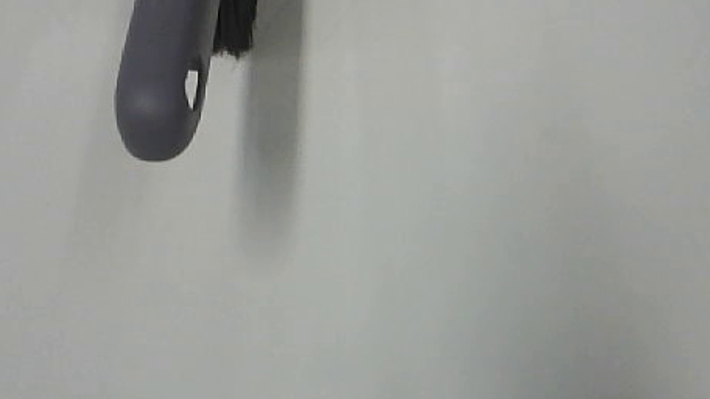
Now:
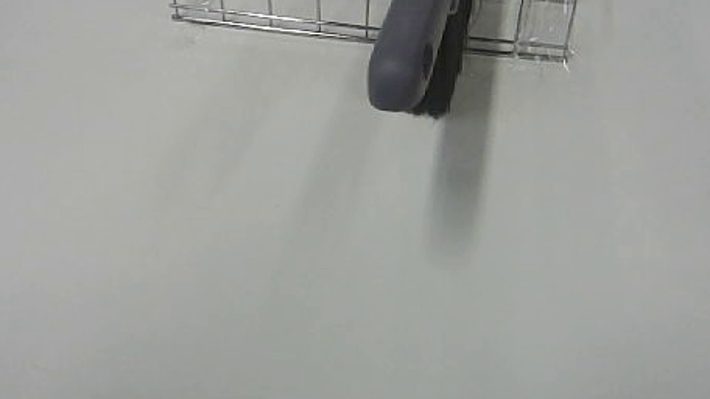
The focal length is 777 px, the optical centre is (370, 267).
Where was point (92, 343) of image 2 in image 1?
out of view
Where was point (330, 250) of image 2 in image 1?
[123, 265]
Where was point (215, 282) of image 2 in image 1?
out of view
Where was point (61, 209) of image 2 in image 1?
out of view
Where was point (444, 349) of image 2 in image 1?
[268, 381]
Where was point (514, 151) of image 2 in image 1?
[334, 97]
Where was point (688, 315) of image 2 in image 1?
[528, 297]
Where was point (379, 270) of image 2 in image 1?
[185, 285]
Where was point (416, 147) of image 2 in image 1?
[216, 102]
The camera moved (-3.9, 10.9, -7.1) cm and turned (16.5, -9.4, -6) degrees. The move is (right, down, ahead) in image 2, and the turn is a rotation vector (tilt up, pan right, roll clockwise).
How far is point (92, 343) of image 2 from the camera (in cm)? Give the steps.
Same point in image 1: out of view, so can't triangulate
Estimated depth ≈ 40.4 cm
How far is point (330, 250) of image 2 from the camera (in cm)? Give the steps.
Same point in image 1: (123, 265)
Lens distortion: small
Without the rotation = (123, 265) rotated by (-16.5, 9.4, 6) degrees = (241, 471)
Disparity in y = 471 - 250 = 221 px
Pixels from centre = 471 - 267 = 204 px
Depth = (focal length × move down - pixels from centre × move ahead) / disparity = (777 × 10.9 - 204 × (-7.1)) / 221 = (8469.3 - (-1448.4)) / 221 = 9917.7 / 221 = 44.9 cm
